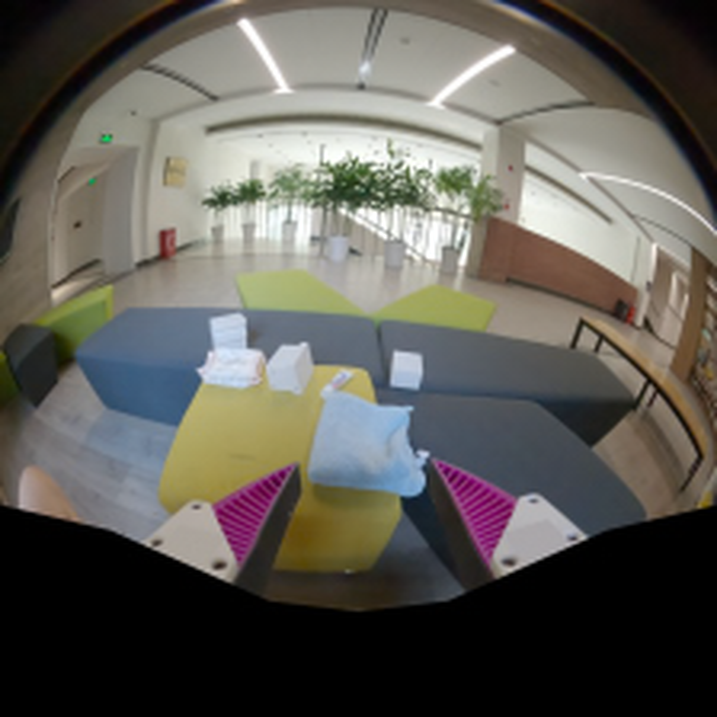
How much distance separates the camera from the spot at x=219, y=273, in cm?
Roughly 328.2 cm.
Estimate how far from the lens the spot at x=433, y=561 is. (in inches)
Somewhere near 25.7 in.
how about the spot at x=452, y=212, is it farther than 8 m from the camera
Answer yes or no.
No
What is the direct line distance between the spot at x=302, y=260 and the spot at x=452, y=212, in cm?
approx 259.4 cm
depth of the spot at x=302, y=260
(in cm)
Roughly 406.9 cm from the viewpoint.
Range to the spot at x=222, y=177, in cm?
About 538.8 cm.
